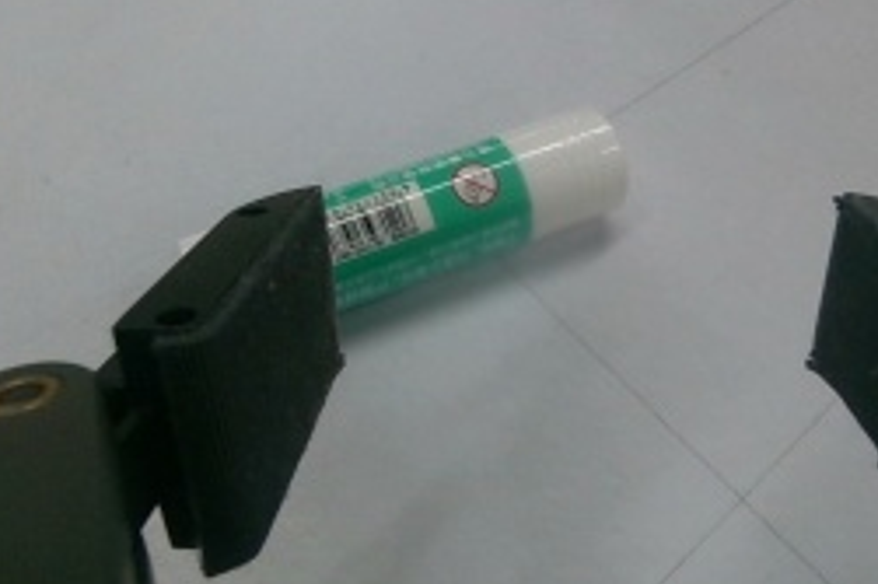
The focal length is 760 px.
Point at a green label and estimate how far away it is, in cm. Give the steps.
Location: (439, 215)
Edge pixels: (407, 169), (440, 269)
Span in pixels = sqrt((440 - 407)^2 + (269 - 169)^2) = 105 px
Real span: about 2.2 cm
Distance = focal length * real span / span in pixels = 760 * 2.2 / 105 = 15.9 cm
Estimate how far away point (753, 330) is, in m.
0.177
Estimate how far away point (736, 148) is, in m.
0.204
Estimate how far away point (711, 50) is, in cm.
22.2
